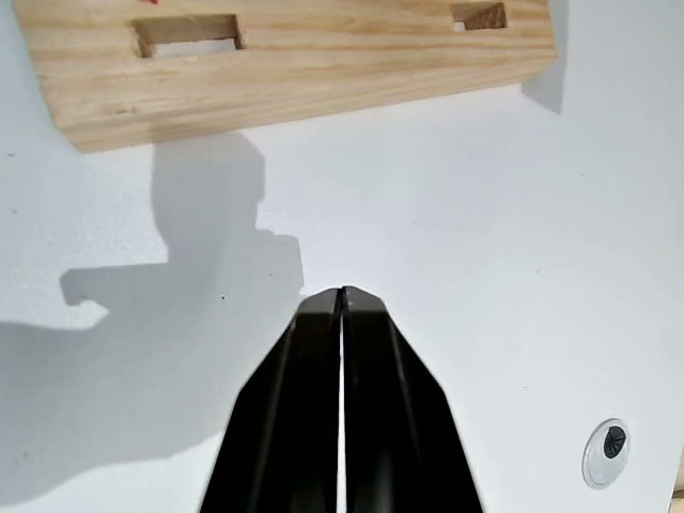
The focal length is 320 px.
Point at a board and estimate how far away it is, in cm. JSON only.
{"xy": [258, 61], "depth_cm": 12.1}
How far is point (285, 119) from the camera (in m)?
0.150
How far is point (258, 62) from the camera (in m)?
0.121
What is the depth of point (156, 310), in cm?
13.9
